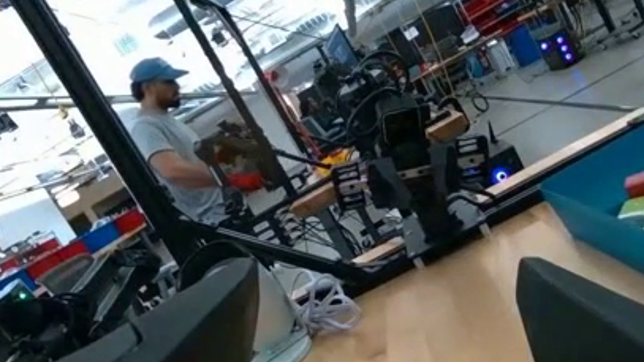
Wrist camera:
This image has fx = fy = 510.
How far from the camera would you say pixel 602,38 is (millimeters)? approximately 5566 mm
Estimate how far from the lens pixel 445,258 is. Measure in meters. approximately 0.726 m
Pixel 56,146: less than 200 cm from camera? no
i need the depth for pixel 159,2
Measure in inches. approximately 199.3 in
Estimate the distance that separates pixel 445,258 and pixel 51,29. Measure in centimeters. approximately 65.7 cm
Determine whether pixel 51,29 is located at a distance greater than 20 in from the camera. yes
